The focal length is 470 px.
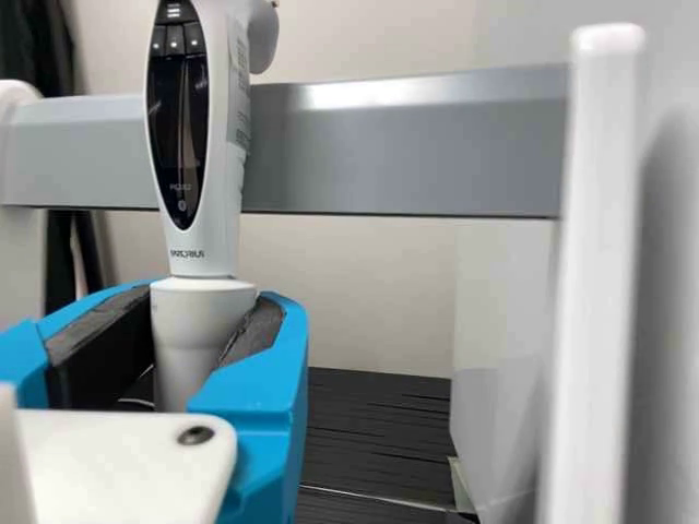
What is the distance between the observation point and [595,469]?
144mm

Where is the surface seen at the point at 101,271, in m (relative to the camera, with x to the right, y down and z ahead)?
(-0.555, 0.019, 1.076)

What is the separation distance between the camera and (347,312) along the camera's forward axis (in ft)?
2.972

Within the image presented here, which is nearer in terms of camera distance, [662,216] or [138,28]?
[662,216]

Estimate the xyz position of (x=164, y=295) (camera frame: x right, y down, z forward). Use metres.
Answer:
(-0.044, 0.008, 0.114)

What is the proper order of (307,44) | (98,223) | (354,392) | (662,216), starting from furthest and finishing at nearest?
(98,223) > (307,44) > (354,392) > (662,216)

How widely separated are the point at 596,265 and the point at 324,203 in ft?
0.309

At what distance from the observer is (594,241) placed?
0.479 feet

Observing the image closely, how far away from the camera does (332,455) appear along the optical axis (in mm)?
547

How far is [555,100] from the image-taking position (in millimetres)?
155

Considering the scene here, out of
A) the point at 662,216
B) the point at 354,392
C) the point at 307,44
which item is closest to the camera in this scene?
the point at 662,216

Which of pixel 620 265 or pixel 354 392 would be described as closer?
pixel 620 265

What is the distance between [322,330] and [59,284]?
1.913 feet

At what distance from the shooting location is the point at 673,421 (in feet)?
0.554

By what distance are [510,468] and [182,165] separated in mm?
295

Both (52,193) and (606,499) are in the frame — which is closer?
(606,499)

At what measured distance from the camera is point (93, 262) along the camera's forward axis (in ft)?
3.475

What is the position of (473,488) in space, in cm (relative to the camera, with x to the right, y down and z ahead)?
(10.9, 19.8, 42.1)

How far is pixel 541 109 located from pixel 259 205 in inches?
4.22

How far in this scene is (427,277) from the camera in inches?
33.22

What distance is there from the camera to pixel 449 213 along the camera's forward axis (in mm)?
167

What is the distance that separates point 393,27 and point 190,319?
77.2 centimetres

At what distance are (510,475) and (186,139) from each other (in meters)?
0.300
